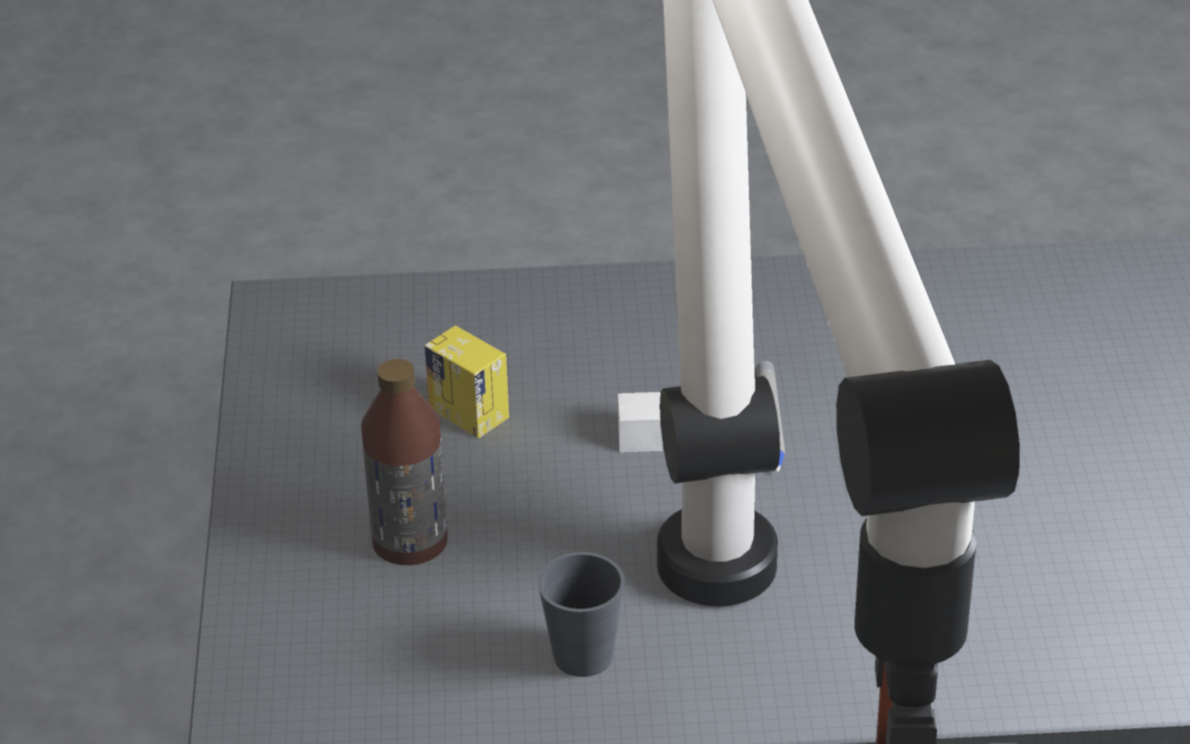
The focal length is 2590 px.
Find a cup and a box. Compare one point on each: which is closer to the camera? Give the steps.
Cup: pixel (582, 610), depth ~ 203.9 cm
Box: pixel (467, 381), depth ~ 230.4 cm
Comparison: 203.9 < 230.4
Answer: cup
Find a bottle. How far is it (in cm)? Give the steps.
Pixel: (403, 470)
Opposite edges: (364, 465), (442, 458)
Size in pixels = sqrt((442 - 364)**2 + (465 - 458)**2) = 78 px
Real size ~ 6.5 cm
Depth = focal length * real size / size in pixels = 2590 * 6.5 / 78 = 215.8 cm
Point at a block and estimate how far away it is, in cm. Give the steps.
Pixel: (639, 422)
Opposite edges: (638, 393), (640, 451)
Size in pixels = sqrt((640 - 638)**2 + (451 - 393)**2) = 58 px
Real size ~ 5.1 cm
Depth = focal length * real size / size in pixels = 2590 * 5.1 / 58 = 227.7 cm
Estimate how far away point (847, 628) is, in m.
2.137
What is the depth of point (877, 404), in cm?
141.1
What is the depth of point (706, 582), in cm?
213.9
